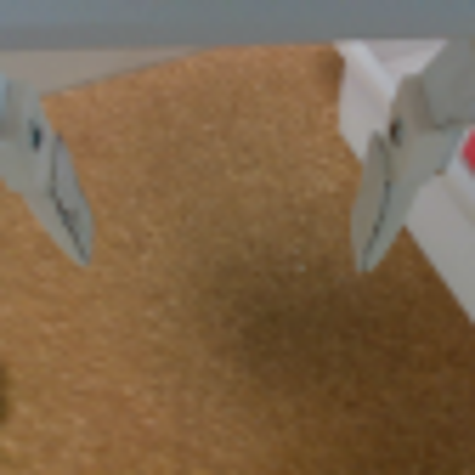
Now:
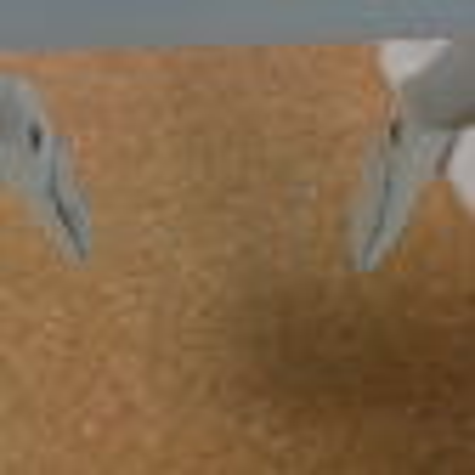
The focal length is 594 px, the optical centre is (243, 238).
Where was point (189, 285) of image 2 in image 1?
[208, 375]
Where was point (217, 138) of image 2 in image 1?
[203, 220]
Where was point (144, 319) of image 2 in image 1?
[173, 416]
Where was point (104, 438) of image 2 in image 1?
out of view
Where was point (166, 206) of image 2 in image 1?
[169, 296]
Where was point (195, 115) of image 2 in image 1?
[176, 198]
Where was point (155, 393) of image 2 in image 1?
out of view
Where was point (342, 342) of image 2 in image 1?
[354, 411]
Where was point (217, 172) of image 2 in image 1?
[210, 256]
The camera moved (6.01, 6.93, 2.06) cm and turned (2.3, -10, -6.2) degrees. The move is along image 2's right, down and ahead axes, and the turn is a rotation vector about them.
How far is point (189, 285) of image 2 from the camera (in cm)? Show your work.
Match in image 1: (208, 375)
Lens distortion: small
With the camera's turn undone = (208, 375) rotated by (-2.3, 10, 6.2) degrees = (296, 402)
Parallax in y = 402 - 285 = 117 px
Pixels from centre = 402 - 238 = 164 px
Depth = (focal length * move down - pixels from centre * move ahead) / parallax = (594 * 6.93 - 164 * 2.06) / 117 = (4116.42 - 337.84) / 117 = 3778.58 / 117 = 32.3 cm
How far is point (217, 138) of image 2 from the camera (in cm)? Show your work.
Match in image 1: (203, 220)
Lens distortion: small
With the camera's turn undone = (203, 220) rotated by (-2.3, 10, 6.2) degrees = (308, 245)
Parallax in y = 245 - 138 = 107 px
Pixels from centre = 245 - 238 = 7 px
Depth = (focal length * move down - pixels from centre * move ahead) / parallax = (594 * 6.93 - 7 * 2.06) / 107 = (4116.42 - 14.42) / 107 = 4102 / 107 = 38.3 cm
